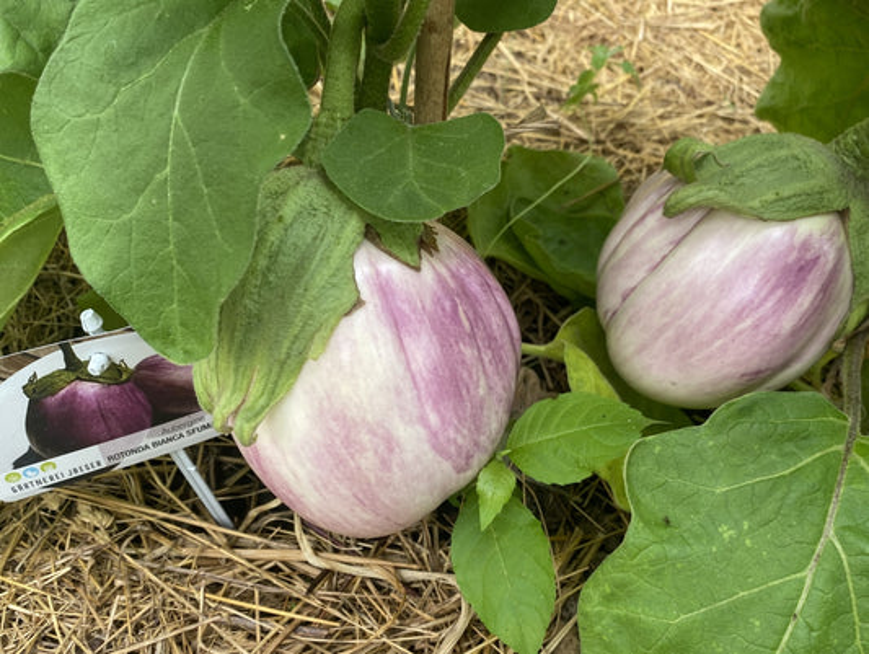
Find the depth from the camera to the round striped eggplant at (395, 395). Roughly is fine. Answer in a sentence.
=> Looking through the camera, the round striped eggplant at (395, 395) is about 54 cm away.
